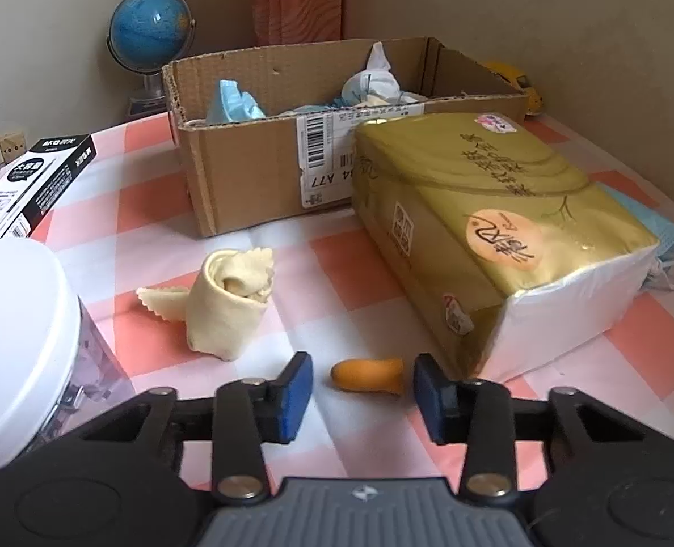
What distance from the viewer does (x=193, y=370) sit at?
17.3cm

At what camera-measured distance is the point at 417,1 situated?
0.53 m

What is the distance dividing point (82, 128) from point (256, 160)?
3.658 ft

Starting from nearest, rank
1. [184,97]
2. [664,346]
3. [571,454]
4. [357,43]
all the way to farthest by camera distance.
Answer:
[571,454] < [664,346] < [184,97] < [357,43]

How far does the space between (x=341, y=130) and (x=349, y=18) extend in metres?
0.68

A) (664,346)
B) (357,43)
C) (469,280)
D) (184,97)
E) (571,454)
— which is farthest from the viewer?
(357,43)

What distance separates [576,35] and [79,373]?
46.4cm

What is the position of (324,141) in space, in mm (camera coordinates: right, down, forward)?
(-7, -69, 216)

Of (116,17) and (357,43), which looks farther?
(116,17)

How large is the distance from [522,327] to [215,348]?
120 millimetres

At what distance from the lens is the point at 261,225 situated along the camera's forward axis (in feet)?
0.79

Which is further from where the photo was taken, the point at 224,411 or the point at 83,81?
the point at 83,81

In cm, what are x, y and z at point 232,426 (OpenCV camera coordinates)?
(-2.2, 3.2, 8.2)

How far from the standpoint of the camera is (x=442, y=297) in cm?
16.3

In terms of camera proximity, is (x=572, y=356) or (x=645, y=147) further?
(x=645, y=147)

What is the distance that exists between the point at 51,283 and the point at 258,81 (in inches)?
9.73

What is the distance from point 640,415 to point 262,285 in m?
0.17

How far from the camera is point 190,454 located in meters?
0.14

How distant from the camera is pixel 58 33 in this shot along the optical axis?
2.633ft

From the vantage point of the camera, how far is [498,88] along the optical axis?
0.892 ft

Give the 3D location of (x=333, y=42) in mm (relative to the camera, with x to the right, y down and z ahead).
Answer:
(-5, -186, 306)

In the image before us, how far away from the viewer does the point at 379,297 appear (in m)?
0.20

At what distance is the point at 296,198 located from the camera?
23.6 cm
